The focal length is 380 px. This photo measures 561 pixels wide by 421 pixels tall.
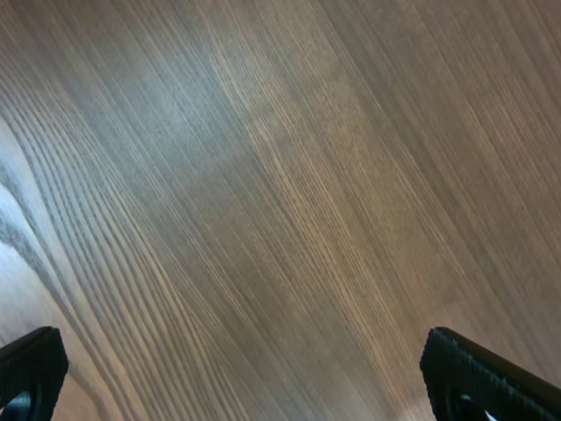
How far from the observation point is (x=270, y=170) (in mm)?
328

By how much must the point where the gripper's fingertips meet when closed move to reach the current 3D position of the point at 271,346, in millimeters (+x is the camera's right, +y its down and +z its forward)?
(1, 86, 241)

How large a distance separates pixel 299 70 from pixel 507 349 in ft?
1.065

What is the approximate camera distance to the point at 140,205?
0.309 metres

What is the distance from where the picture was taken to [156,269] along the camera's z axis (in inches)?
12.35

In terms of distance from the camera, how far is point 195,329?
1.058ft

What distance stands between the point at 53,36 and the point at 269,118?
18.8 cm

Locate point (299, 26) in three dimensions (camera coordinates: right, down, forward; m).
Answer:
(0.016, -0.158, 0.327)

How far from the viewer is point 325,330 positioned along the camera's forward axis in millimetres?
343

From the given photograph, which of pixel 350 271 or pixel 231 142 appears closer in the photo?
pixel 231 142

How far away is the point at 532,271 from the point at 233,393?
0.302 meters

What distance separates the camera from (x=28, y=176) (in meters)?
0.292

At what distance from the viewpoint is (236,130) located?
32.1 cm

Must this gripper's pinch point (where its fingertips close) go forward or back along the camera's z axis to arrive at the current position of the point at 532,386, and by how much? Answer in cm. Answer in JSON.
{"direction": "back", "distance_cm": 2.7}

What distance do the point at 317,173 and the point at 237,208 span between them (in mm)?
76

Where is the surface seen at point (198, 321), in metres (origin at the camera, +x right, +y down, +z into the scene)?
(-0.071, 0.095, 0.322)

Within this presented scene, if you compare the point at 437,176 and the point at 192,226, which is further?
the point at 437,176

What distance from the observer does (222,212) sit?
322mm

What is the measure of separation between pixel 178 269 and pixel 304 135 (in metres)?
0.158

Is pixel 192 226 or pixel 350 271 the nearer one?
pixel 192 226

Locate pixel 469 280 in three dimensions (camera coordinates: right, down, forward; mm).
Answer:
(174, 65, 366)

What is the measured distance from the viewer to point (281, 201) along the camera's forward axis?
1.085 feet

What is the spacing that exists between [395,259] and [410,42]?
0.193 m

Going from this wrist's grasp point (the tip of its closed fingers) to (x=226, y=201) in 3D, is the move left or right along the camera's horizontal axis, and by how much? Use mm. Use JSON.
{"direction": "left", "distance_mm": 38}

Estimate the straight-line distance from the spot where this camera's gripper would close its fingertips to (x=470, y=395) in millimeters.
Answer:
50
